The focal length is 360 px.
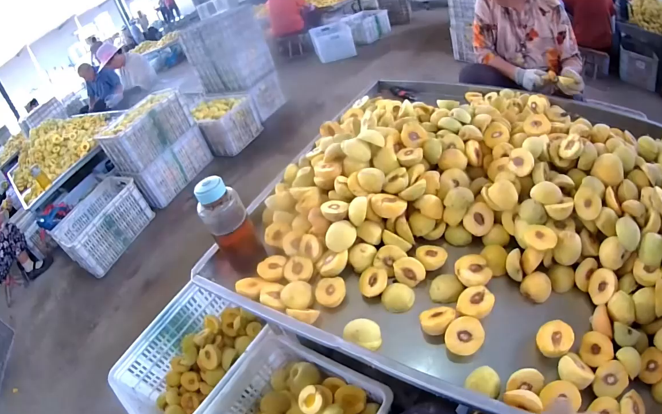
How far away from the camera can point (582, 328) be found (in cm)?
59.0

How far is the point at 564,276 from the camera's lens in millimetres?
592

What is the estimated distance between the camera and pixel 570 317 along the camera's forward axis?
1.976 ft

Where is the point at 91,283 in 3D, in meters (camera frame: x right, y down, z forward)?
(-1.417, 0.433, 1.713)

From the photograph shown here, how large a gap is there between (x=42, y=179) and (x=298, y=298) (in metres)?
1.999

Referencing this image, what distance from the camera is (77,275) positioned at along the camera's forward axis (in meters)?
1.792

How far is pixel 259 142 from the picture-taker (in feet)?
8.001

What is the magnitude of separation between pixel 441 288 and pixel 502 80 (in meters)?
0.992

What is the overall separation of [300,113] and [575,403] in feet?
7.731

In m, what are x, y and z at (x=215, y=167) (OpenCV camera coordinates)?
(-0.725, -0.259, 2.156)

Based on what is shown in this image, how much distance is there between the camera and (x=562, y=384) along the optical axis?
1.391 feet

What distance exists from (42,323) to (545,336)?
7.339 feet

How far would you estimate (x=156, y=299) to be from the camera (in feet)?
4.983

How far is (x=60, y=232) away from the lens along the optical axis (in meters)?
1.641

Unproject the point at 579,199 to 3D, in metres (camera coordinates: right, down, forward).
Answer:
(0.518, -0.029, 0.601)

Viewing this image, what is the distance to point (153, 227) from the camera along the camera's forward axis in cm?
187.2
